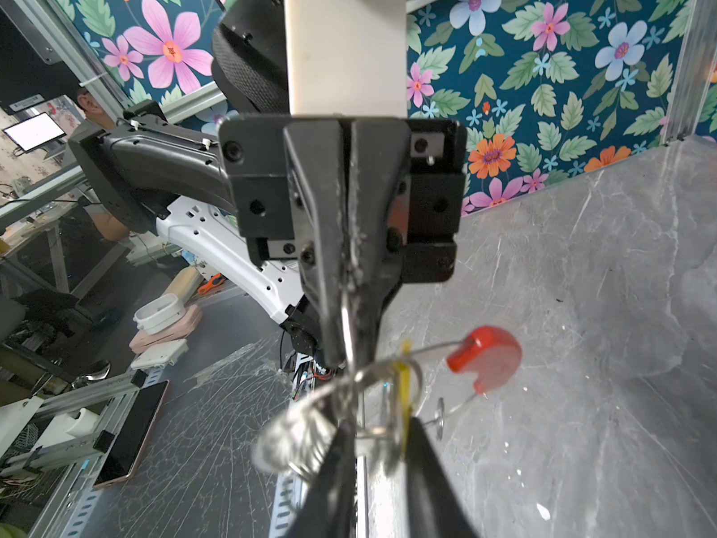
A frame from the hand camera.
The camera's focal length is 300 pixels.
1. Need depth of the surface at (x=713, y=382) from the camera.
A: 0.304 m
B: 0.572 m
A: 0.304 m
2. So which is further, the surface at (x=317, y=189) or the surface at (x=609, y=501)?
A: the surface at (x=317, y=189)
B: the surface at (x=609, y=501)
B: the surface at (x=609, y=501)
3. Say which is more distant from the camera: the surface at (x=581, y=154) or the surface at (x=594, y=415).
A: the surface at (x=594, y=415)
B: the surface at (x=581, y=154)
B: the surface at (x=581, y=154)
